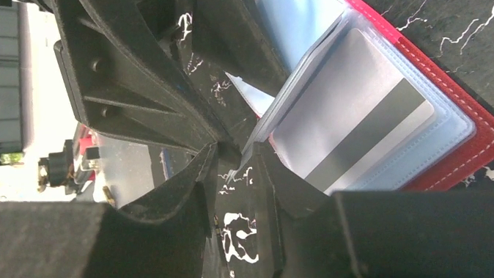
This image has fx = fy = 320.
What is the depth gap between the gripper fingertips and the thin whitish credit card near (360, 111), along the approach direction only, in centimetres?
1.0
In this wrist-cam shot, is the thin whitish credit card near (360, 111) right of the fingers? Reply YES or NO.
YES
